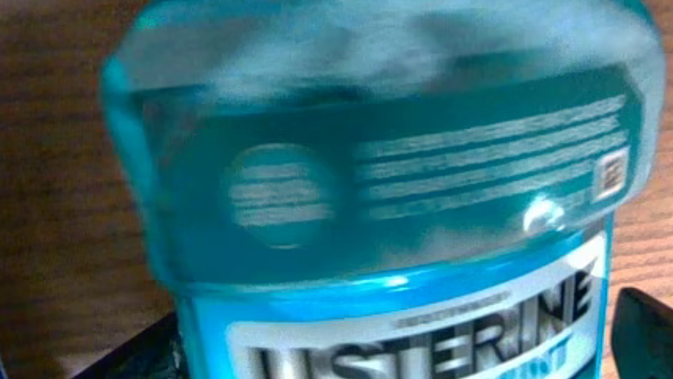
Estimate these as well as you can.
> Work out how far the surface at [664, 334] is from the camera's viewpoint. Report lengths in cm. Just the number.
7.1
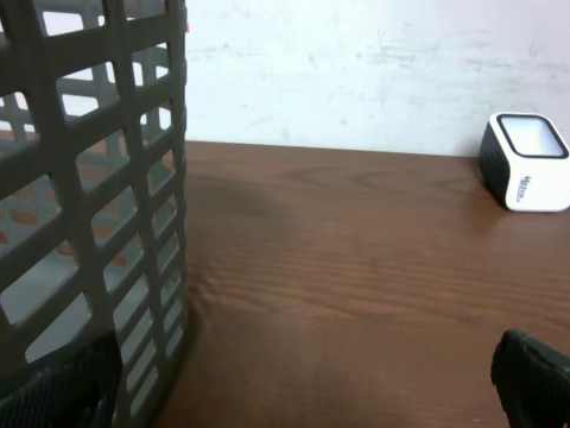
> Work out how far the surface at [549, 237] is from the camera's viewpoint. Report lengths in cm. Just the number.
41.9
